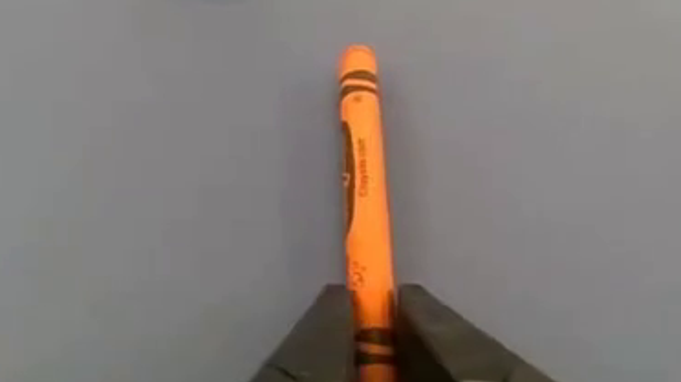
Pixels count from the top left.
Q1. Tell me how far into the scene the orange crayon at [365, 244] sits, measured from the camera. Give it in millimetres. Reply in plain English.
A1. The camera is separated from the orange crayon at [365, 244] by 104 mm.

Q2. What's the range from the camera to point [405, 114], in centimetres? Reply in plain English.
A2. The range from the camera to point [405, 114] is 13.1 cm.

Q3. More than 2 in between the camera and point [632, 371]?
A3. Yes

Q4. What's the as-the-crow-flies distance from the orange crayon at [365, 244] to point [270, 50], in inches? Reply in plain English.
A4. In the real scene, the orange crayon at [365, 244] and point [270, 50] are separated by 2.3 in, point to point.

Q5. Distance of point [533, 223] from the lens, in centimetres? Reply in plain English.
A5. The range from the camera to point [533, 223] is 11.8 cm.

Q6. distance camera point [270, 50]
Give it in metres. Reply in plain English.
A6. Point [270, 50] has a depth from the camera of 0.138 m.

